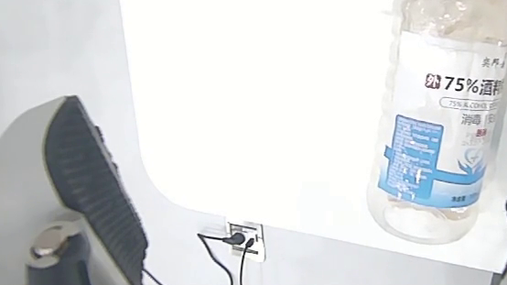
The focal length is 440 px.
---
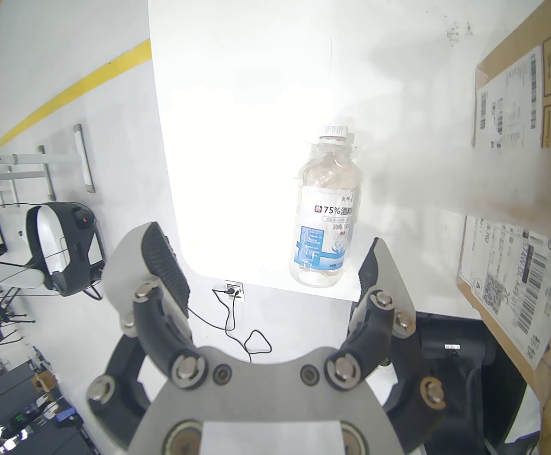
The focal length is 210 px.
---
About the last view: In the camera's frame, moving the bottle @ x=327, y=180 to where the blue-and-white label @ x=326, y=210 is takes 0.0 inches left, 1.2 inches down and 0.2 inches forward.
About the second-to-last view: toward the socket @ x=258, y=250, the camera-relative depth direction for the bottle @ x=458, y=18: farther
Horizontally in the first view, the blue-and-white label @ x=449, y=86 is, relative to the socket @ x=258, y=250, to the right.
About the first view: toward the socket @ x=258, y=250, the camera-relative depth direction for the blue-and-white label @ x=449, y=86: farther
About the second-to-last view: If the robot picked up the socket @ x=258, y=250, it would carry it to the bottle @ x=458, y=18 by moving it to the right in the frame.
